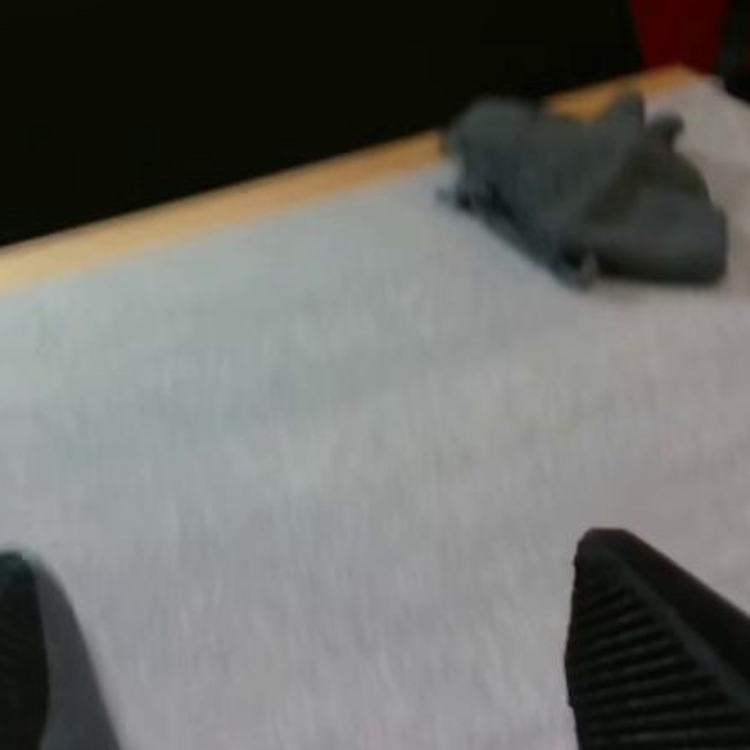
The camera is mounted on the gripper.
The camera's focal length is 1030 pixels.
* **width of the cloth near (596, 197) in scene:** 18cm
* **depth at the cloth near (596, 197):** 73cm
